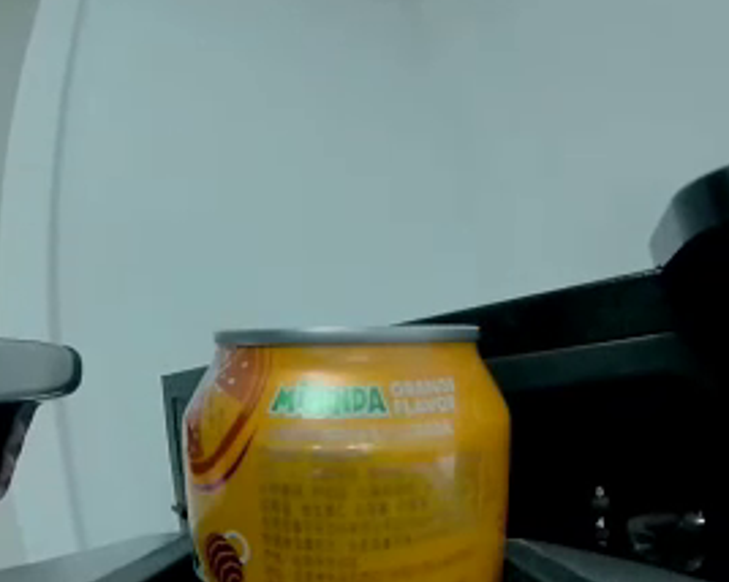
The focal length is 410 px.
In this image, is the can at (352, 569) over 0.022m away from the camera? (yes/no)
Yes.
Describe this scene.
A drink container with a silver rim stands upright in the foreground, seen from close up and low down. Behind it is a plain, pale bluish-grey surface, with black equipment on the right. A dark, rounded part also pokes in from the left edge.
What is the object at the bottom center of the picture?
It is a Mirinda soda can.
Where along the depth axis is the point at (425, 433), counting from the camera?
0.061m.
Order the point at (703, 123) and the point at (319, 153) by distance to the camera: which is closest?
The point at (703, 123).
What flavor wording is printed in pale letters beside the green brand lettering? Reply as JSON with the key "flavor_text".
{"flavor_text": "ORANGE FLAVOR"}
